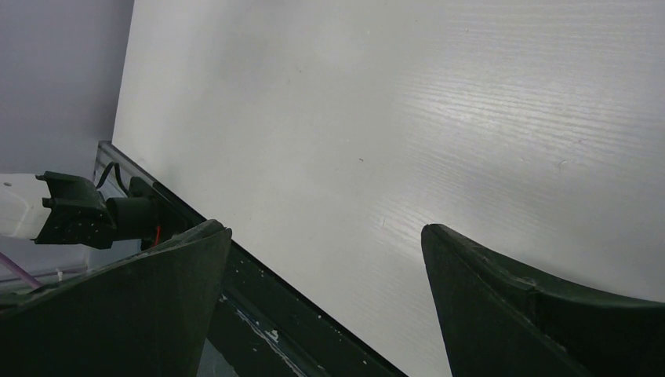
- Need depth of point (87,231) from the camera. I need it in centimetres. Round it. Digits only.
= 42
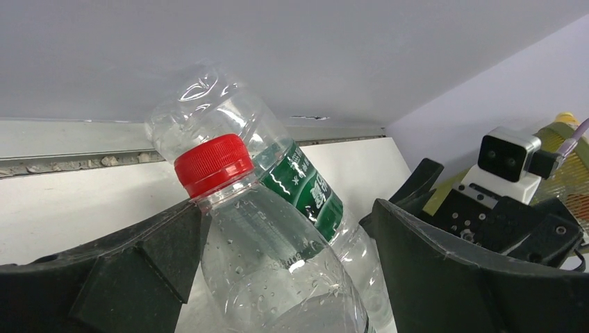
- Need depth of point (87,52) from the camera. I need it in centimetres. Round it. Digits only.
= 14
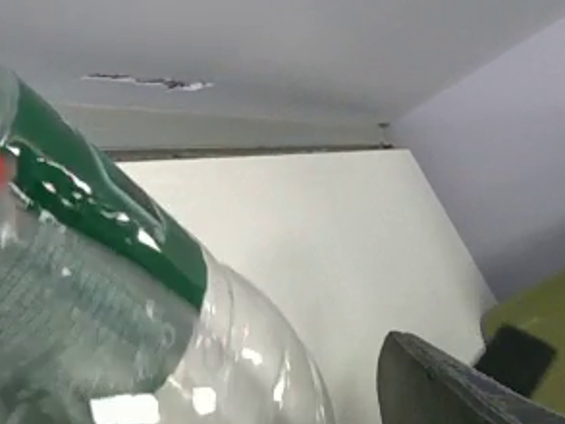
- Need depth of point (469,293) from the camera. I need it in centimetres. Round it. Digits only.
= 71
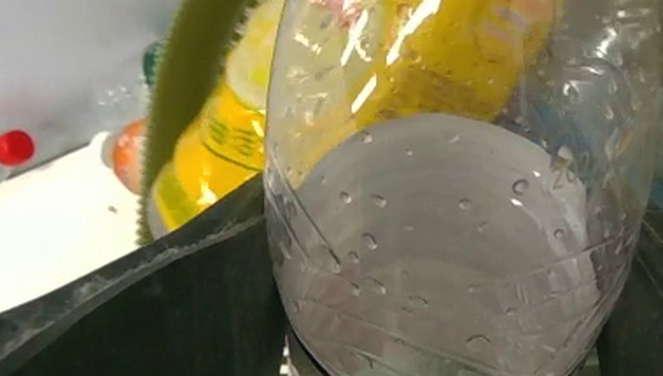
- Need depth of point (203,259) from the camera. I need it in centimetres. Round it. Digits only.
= 10
